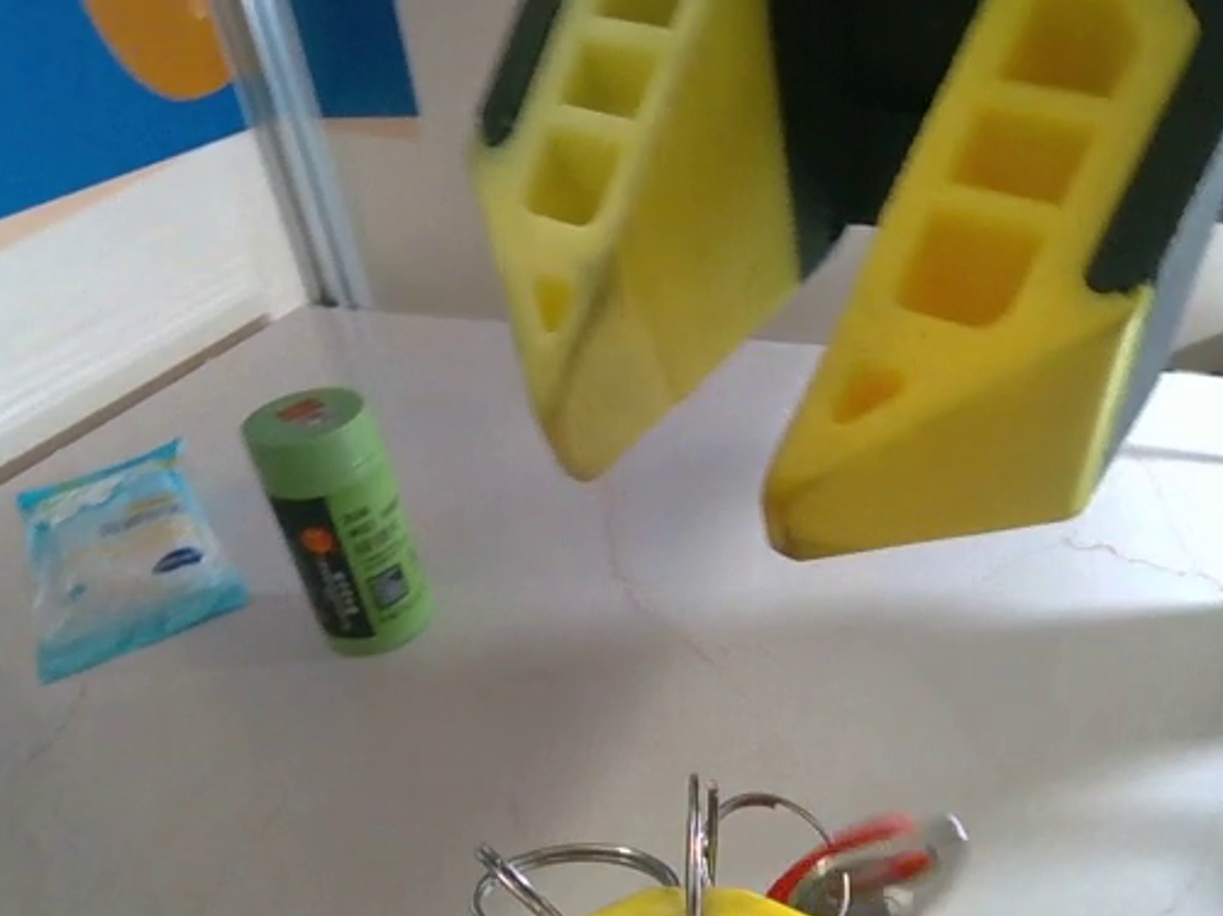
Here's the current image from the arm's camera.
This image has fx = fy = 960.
1. which way must the green cylinder travel sideways to end up centred in the photo? Return JSON.
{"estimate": "right"}
2. Horizontally in the photo, is the path from the green cylinder to the blue-white packet to the right or to the left? Return JSON.
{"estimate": "left"}
3. From what you can see, is the green cylinder too wide to fit between fingers opened to 1 inch? Return JSON.
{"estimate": true}
